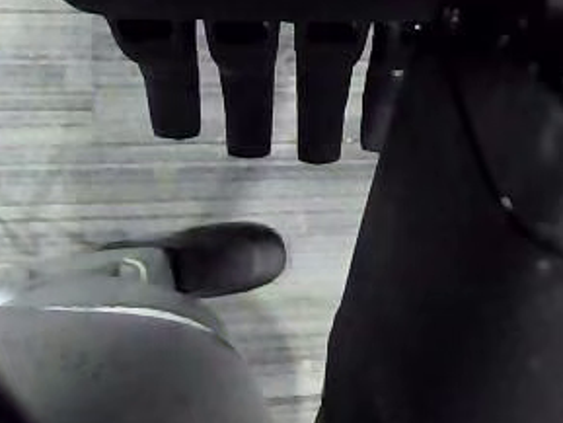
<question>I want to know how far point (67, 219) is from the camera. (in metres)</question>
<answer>0.608 metres.</answer>
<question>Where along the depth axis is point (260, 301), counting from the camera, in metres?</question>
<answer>0.613 metres.</answer>
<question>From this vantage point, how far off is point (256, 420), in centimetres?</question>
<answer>13.4 centimetres.</answer>
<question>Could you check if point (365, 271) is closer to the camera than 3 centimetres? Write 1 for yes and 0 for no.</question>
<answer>0</answer>
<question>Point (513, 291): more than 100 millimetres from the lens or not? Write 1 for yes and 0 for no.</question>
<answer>0</answer>
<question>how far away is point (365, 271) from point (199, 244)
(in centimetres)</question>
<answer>49.4 centimetres.</answer>
